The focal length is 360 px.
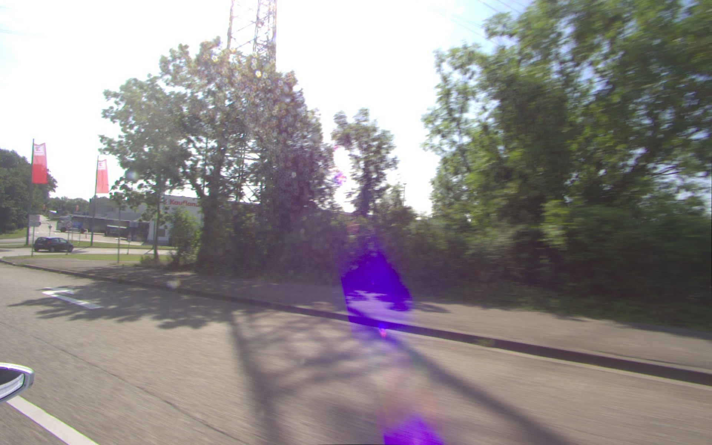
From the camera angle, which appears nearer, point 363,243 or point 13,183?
point 363,243

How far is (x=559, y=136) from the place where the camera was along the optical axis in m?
9.36

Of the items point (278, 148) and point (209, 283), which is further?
point (278, 148)

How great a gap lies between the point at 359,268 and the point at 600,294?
207 inches

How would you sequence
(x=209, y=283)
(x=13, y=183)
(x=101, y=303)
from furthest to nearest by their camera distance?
(x=13, y=183) > (x=209, y=283) > (x=101, y=303)

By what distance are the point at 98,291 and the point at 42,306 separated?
1.96 metres

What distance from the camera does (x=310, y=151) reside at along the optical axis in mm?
13105

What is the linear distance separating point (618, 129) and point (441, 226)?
5369 mm

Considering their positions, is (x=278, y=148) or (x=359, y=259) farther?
(x=278, y=148)

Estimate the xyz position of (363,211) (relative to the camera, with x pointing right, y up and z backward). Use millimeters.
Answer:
(212, 527, -11364)

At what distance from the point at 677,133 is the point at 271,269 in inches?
457

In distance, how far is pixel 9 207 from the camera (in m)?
67.1

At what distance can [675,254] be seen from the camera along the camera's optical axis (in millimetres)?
6008

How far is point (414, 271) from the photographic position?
915 centimetres

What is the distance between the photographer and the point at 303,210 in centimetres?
1280

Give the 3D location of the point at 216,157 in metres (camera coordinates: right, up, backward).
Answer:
(-5.35, 2.65, -13.93)

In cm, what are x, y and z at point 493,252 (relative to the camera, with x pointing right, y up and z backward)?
(289, -47, -768)

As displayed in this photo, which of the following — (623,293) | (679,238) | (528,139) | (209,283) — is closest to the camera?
(679,238)

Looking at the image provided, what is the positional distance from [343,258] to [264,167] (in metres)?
3.99

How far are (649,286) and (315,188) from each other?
396 inches

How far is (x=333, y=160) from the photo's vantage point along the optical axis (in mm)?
12775

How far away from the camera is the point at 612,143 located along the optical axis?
9438mm

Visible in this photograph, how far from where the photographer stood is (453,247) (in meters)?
8.14
